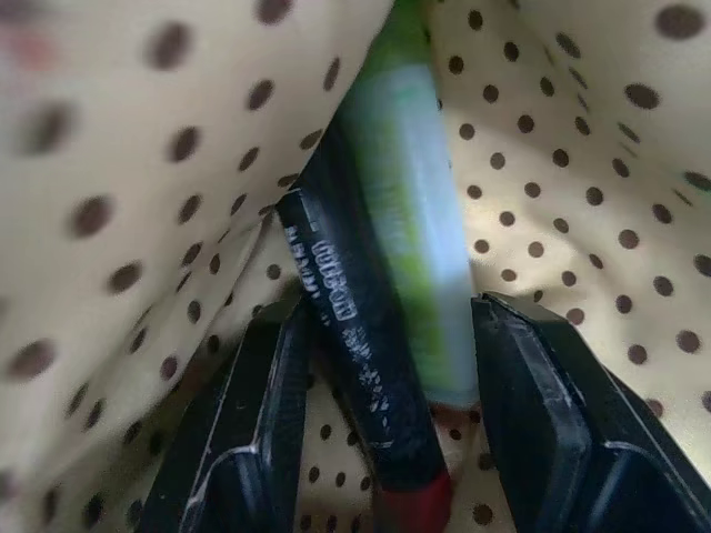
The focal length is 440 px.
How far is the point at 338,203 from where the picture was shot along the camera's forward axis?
89 mm

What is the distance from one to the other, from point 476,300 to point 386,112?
0.145ft

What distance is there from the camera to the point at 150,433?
78mm

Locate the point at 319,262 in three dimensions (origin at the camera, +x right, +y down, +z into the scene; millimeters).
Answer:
(-6, -1, 90)

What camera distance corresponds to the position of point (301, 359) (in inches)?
3.46

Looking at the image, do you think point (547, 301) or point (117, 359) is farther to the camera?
point (547, 301)

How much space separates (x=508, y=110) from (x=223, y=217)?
0.207ft

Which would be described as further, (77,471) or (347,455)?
(347,455)

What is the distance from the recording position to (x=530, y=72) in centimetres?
8.3

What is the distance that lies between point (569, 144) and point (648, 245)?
0.03m

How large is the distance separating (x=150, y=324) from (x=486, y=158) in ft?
0.25

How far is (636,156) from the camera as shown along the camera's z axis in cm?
7.7

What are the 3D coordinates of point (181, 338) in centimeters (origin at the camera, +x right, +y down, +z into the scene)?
(-3.0, 1.3, 7.9)

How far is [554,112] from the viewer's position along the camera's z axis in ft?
0.28

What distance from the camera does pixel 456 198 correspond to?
3.67 inches

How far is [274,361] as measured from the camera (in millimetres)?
74

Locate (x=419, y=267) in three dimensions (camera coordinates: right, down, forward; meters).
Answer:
(0.015, 0.000, 0.094)

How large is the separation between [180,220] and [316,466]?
0.234 ft

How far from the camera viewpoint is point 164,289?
0.07 meters

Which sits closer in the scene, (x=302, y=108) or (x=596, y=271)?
(x=302, y=108)
